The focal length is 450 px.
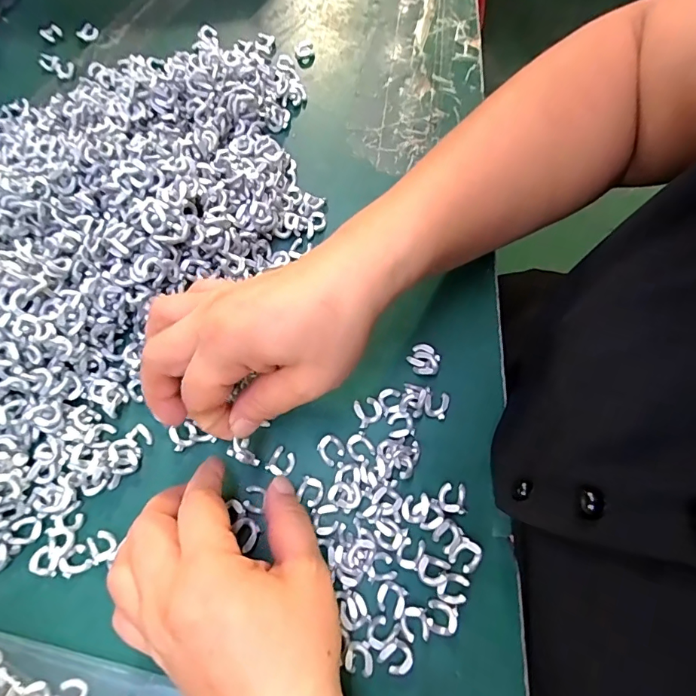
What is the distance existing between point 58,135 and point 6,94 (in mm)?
98

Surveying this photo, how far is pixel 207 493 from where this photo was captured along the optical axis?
212mm

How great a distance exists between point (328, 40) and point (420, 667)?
443mm

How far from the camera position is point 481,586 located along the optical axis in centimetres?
23.6

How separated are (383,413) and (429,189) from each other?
12.7 centimetres

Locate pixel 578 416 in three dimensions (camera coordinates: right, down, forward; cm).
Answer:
(9.9, 3.0, 19.5)

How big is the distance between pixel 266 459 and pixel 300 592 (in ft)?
0.29

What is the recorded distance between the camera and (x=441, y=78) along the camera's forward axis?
357mm

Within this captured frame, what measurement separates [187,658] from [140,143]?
29.0 cm

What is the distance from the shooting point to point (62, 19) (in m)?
0.39

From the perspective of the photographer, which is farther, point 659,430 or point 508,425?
point 508,425

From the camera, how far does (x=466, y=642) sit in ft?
0.75

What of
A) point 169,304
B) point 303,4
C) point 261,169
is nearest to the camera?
point 169,304

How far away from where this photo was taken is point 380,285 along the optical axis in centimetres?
20.6

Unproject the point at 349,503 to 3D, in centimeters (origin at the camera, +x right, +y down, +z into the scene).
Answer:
(0.1, 8.5, 24.7)

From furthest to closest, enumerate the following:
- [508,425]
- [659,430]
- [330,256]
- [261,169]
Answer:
[261,169], [508,425], [330,256], [659,430]

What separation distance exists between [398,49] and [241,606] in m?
0.40

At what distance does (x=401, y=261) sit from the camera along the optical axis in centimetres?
20.7

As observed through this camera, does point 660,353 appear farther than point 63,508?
No

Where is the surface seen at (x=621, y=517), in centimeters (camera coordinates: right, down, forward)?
(10.0, 6.2, 16.6)

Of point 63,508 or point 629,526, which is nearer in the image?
point 629,526

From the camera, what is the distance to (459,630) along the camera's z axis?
0.23m

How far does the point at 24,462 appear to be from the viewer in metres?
0.26
